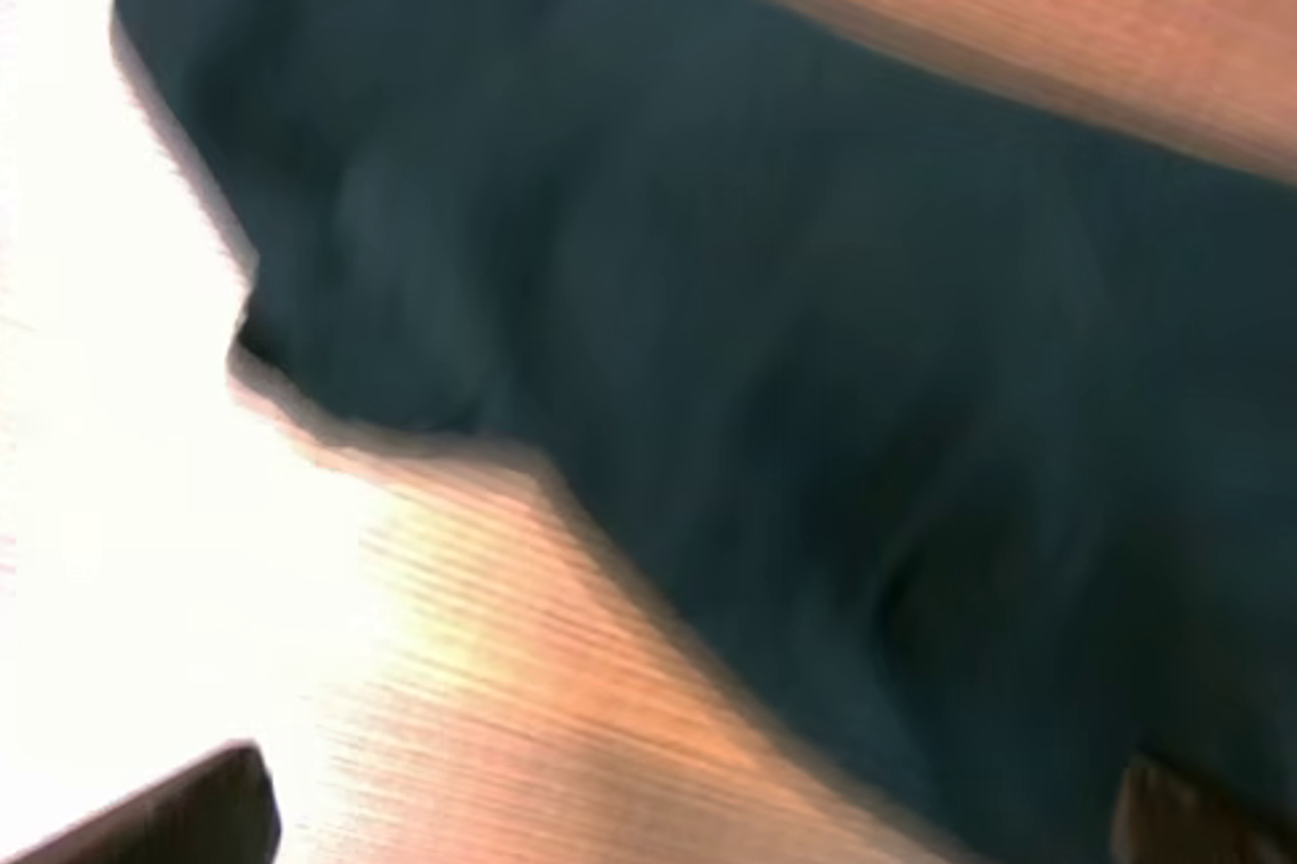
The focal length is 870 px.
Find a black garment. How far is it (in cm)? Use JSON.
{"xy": [1049, 426], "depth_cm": 18.2}
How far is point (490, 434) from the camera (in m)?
0.17
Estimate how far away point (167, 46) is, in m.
0.16
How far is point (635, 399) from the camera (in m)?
0.17
